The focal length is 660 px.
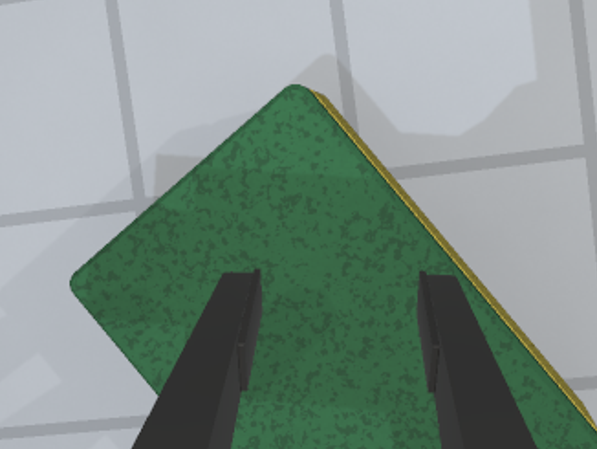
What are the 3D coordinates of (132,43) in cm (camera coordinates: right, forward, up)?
(-3.5, 14.3, 3.9)

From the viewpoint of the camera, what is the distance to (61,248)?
0.15 m

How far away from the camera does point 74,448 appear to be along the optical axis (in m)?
0.16

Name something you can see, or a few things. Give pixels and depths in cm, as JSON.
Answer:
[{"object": "sponge", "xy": [328, 350], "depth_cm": 11.7}]

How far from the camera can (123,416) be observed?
0.507ft

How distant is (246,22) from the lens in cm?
13.8

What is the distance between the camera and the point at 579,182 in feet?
0.42

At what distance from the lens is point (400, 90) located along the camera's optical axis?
5.26 inches

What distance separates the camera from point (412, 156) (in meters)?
0.14

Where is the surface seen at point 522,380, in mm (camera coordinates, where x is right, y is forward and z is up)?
(38, 111, -26)

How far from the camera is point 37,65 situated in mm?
148
